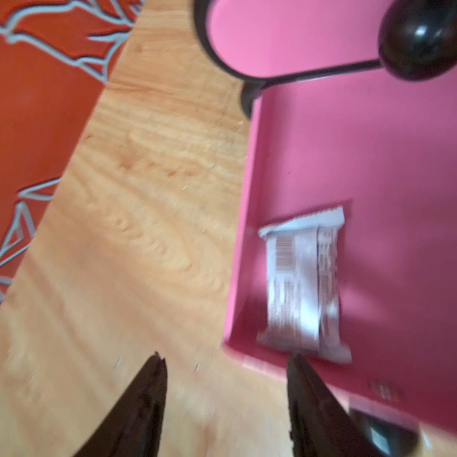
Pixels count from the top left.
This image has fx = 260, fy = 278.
Query: Does the glossy round knob fall short of being as close to the camera as the white cookie packet seen at (302, 329)?
Result: No
Query: A rangefinder aimed at the glossy round knob accidentally measured the white cookie packet seen at (302, 329) instead. Is the resulting reading for the glossy round knob too low or too high?
Result: Too high
Query: Which direction, left or right as seen in the image, should the white cookie packet seen at (302, 329) be nudged to get it farther from the glossy round knob?
Result: Left
Query: If the left and right halves of the photo were swapped, would the white cookie packet seen at (302, 329) end up in the right half?
Result: No
Query: Annotating this image, I draw a line starting at the gripper and ending at the glossy round knob. Does it head right or left?
Result: Right
Query: If you pan a magnifier downward starting at the photo's top edge, which of the white cookie packet seen at (302, 329) or the glossy round knob does it pass over first?
Result: The glossy round knob
